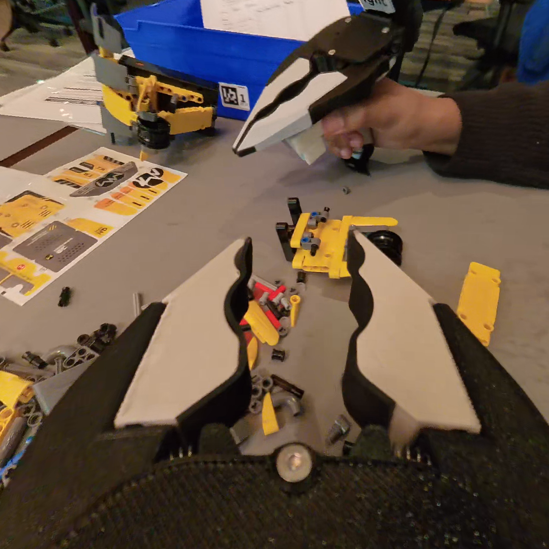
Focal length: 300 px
> Is distance camera to the sticker sheet seen at [50, 221] smaller than 40cm?
Yes.
> Pick the nearer of the small yellow wheeled sub-assembly seen at [323, 244] and the blue bin seen at [211, 48].
The small yellow wheeled sub-assembly.
> i need the depth for the loose yellow panel seen at [480, 299]
21.8cm.
